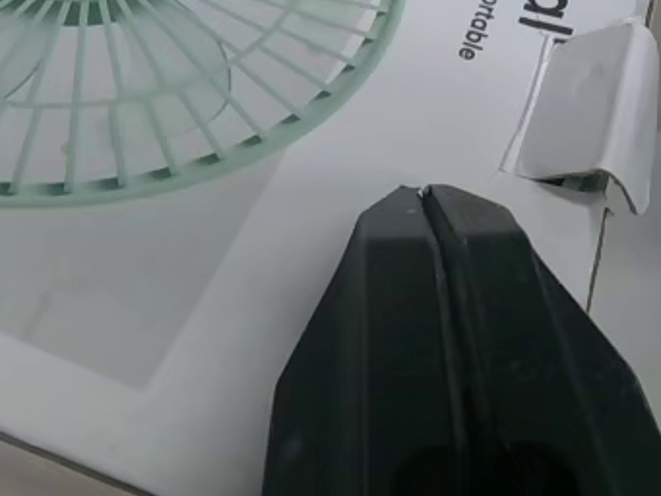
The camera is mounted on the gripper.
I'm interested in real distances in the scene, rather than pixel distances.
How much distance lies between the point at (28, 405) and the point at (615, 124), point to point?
Approx. 0.085 m

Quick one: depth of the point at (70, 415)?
Approx. 0.089 m

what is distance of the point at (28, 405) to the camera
Approx. 0.090 m

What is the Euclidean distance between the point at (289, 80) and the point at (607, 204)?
Approx. 0.051 m

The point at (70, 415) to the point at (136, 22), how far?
Approx. 0.062 m

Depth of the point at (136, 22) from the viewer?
Approx. 0.120 m

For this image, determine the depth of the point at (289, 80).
Approx. 0.115 m

